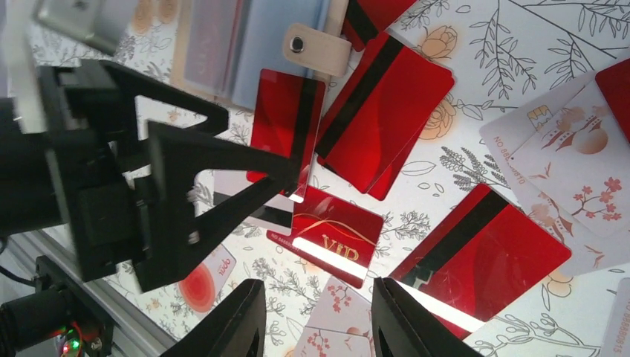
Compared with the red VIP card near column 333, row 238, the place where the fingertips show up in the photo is lower.
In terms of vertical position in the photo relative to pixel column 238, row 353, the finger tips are further up.
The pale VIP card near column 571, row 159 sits 13.9 centimeters from the gripper's fingertips.
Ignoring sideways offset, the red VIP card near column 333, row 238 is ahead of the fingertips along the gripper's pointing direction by 11.2 centimeters.
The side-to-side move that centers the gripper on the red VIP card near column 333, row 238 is 0.7 centimeters right.
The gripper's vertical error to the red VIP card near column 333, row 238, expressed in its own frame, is 5.9 centimeters down.
